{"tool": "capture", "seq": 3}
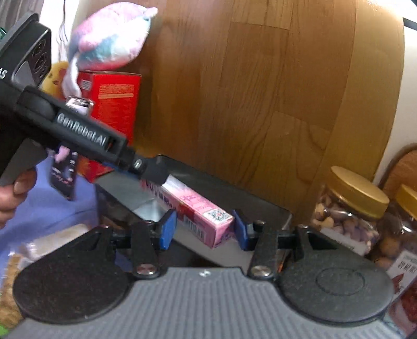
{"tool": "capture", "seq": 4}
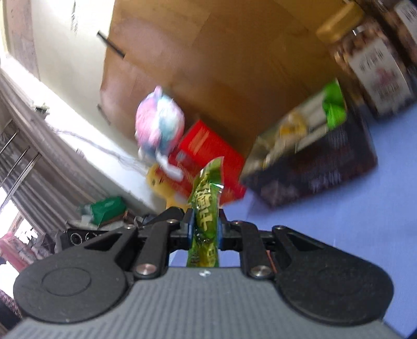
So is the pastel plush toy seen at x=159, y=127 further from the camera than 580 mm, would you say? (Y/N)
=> N
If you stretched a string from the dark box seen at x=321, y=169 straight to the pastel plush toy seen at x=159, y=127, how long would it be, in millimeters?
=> Approximately 334 mm
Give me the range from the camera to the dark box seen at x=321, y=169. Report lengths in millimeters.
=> Approximately 213 mm
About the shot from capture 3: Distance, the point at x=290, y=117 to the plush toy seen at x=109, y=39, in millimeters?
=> Approximately 298 mm
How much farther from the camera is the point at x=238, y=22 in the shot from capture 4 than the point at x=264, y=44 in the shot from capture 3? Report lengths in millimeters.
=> 49 mm
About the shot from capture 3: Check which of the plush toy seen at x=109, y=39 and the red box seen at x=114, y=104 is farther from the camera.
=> The red box
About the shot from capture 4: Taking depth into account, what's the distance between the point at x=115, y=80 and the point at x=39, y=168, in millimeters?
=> Approximately 2047 mm
